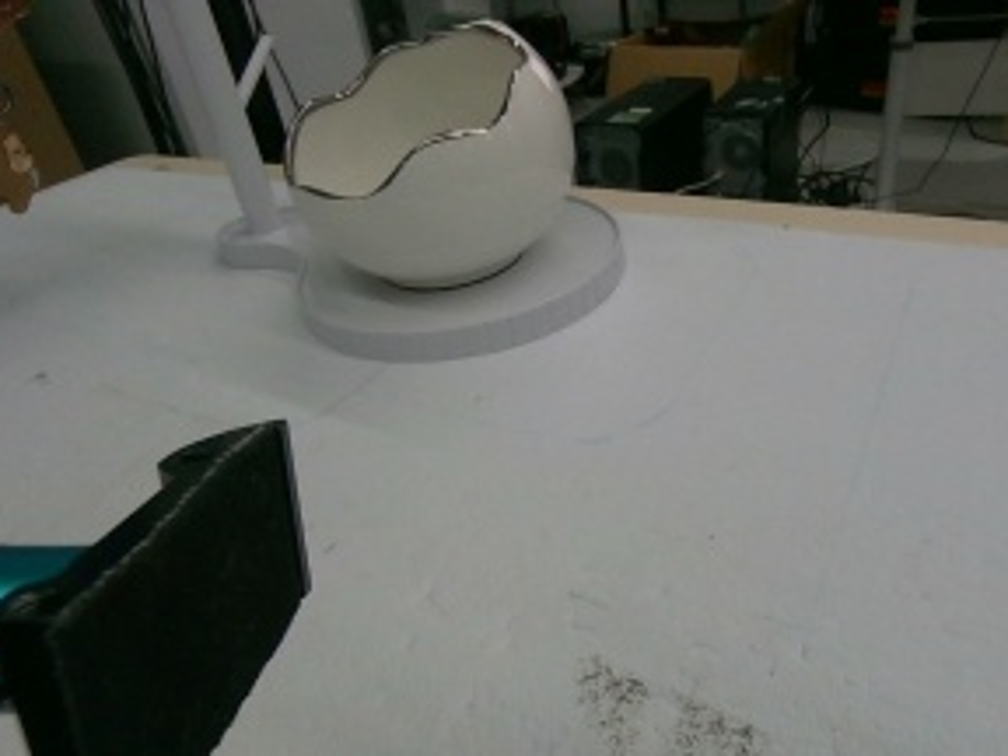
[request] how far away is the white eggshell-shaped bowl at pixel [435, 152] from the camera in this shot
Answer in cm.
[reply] Roughly 29.6 cm
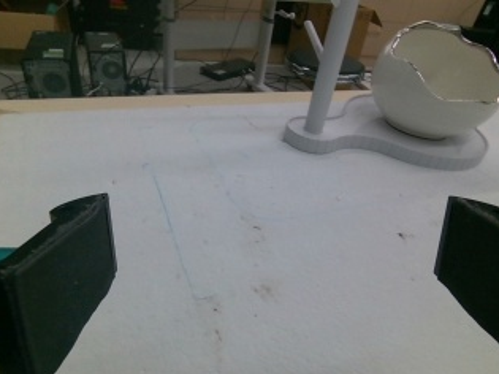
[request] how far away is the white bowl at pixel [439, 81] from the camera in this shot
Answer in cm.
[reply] Roughly 42.7 cm
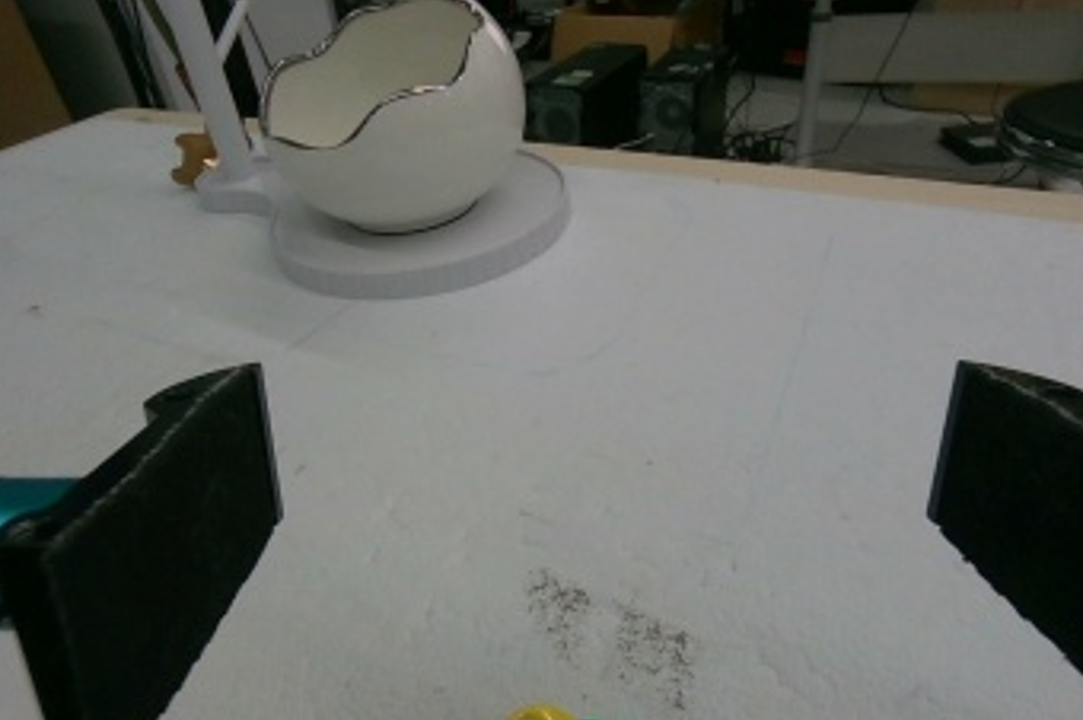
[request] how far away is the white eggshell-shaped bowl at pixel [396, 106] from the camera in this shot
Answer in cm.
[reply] Roughly 29.4 cm
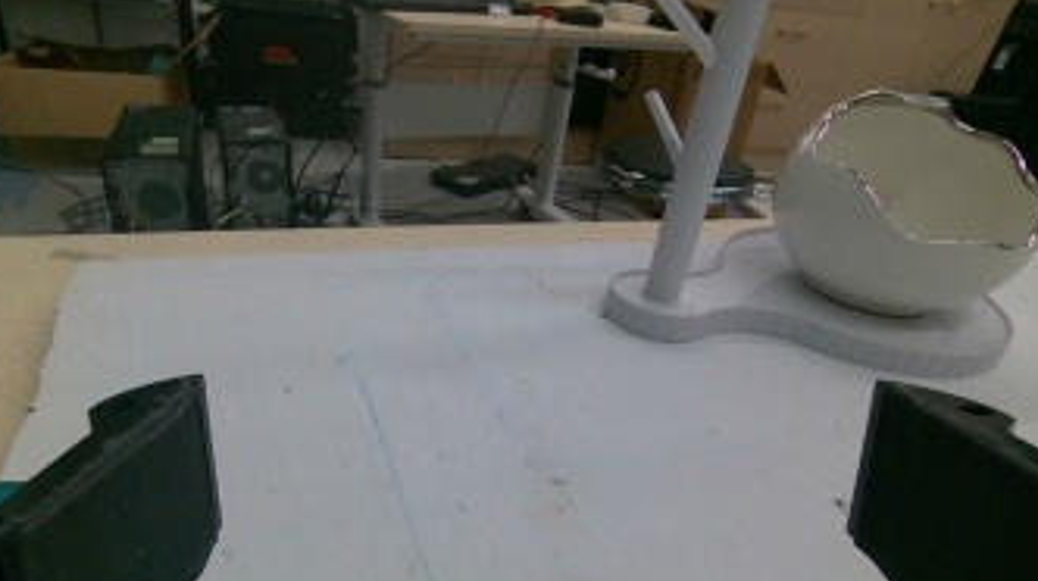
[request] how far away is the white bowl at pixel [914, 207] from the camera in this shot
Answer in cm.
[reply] Roughly 42.8 cm
